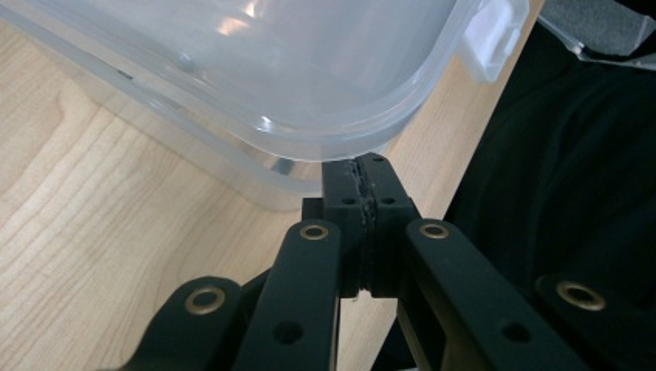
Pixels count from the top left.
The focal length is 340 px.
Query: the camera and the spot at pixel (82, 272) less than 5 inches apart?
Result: No.
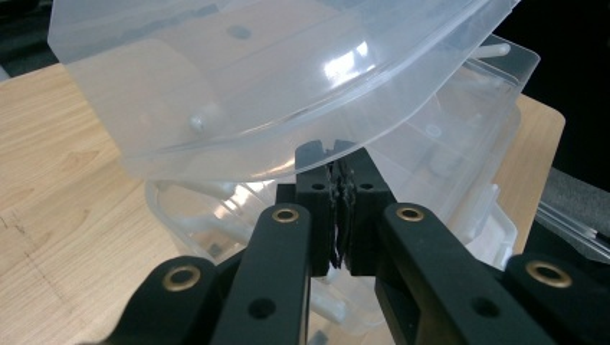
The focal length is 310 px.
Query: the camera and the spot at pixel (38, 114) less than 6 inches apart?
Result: No.
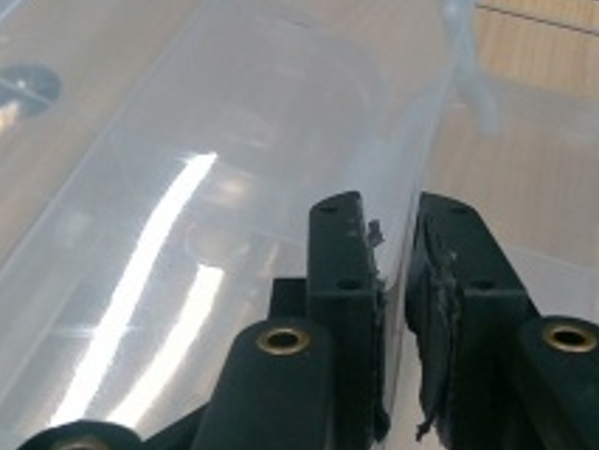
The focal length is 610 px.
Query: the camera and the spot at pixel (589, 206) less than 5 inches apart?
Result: No.
